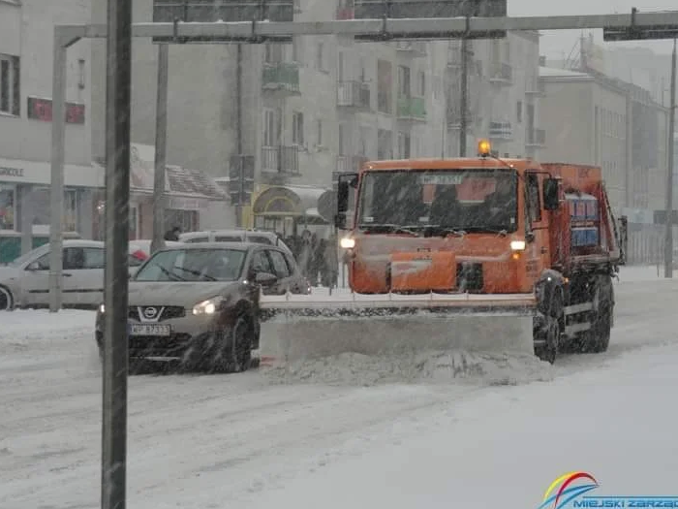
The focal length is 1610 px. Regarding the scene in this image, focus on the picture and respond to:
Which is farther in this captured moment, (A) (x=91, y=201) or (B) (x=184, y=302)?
(A) (x=91, y=201)

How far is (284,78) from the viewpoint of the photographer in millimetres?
58444

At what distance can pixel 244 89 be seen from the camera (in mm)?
57618

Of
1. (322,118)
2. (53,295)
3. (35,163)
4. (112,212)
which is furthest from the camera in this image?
(322,118)

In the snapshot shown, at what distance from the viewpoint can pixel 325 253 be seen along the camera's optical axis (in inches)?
1629

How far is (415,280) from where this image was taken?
1707cm

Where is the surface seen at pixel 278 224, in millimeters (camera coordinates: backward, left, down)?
(-61018, 2296, -1139)

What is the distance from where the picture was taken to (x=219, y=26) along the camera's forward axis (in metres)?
28.7

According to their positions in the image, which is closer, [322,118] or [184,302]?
[184,302]

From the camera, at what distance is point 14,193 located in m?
41.1

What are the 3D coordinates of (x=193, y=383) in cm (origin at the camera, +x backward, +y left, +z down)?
(-1642, 149, 131)

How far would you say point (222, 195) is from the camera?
180ft

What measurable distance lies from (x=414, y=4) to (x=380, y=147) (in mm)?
42125

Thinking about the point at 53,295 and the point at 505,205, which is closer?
the point at 505,205

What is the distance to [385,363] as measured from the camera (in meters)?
16.3

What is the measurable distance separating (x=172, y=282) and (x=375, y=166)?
2646 millimetres

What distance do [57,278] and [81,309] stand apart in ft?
10.2

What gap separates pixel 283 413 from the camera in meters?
13.5

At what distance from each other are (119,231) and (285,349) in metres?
11.7

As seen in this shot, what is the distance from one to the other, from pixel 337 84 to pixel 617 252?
140ft

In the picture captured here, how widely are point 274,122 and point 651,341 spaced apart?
3719 centimetres

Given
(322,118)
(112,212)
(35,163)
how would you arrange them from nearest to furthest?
(112,212)
(35,163)
(322,118)

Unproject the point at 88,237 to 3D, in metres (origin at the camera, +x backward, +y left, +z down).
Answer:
(-45.25, 7.03, -0.49)
